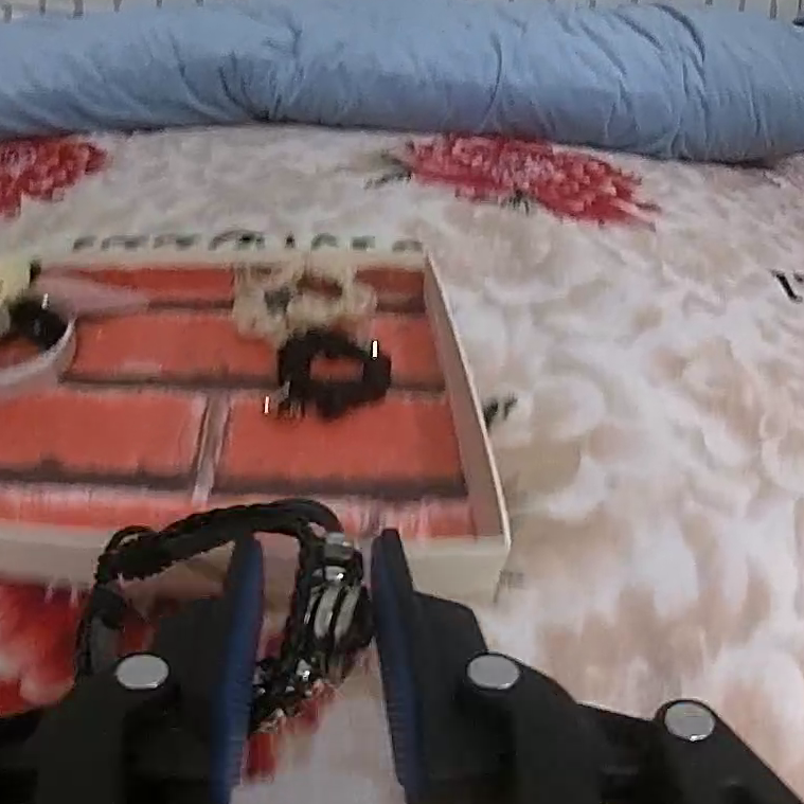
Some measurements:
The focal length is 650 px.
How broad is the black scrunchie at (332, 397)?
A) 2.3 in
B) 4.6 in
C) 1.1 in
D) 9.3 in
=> A
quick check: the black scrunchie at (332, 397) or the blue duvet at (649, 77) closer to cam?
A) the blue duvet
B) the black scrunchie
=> B
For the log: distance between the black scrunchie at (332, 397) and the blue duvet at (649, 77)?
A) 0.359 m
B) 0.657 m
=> B
